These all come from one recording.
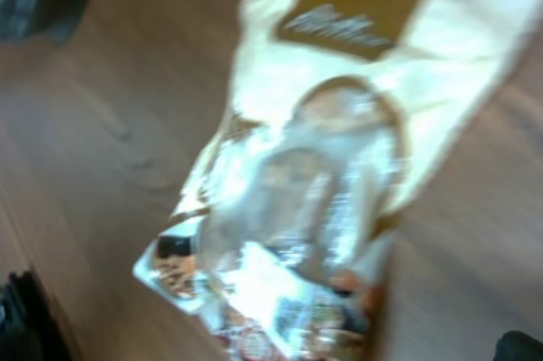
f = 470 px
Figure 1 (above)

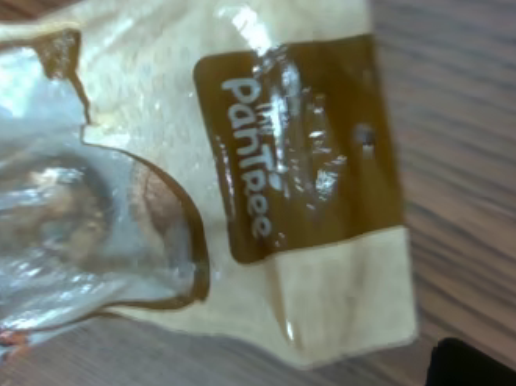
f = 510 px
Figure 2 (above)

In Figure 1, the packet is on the right.
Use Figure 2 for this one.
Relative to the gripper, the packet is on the left.
